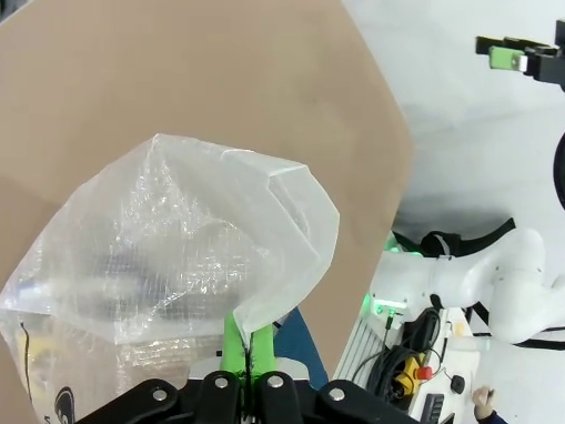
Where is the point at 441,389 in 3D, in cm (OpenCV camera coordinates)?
(49.6, 54.2, 109.8)

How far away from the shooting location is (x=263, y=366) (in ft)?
0.372

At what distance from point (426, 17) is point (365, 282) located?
0.837 m

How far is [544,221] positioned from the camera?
59.03 inches

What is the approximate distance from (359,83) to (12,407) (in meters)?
0.646

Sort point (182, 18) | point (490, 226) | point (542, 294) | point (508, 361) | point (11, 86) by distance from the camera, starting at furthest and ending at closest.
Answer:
1. point (508, 361)
2. point (490, 226)
3. point (542, 294)
4. point (182, 18)
5. point (11, 86)

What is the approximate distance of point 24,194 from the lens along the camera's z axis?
27.6 cm

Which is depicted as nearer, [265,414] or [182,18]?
[265,414]

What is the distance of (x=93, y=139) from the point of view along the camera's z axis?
32.2cm

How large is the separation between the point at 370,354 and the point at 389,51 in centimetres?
90.7

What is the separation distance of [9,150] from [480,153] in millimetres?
1477

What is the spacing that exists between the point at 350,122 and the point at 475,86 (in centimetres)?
78.6

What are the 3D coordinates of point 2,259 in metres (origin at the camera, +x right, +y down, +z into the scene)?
(-0.217, 0.037, 0.260)

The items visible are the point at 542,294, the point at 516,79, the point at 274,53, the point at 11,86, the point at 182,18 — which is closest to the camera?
the point at 11,86

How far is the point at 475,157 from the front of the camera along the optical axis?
1407 mm

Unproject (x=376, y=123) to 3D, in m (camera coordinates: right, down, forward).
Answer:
(0.165, -0.153, 0.677)

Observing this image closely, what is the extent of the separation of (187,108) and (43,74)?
0.496 feet

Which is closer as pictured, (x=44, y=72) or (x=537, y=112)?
(x=44, y=72)

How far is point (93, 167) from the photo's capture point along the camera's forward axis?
322 mm

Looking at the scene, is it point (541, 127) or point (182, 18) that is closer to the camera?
point (182, 18)

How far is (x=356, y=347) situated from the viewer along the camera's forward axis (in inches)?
33.77

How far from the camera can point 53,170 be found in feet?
0.965

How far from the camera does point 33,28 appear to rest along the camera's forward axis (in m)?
0.276
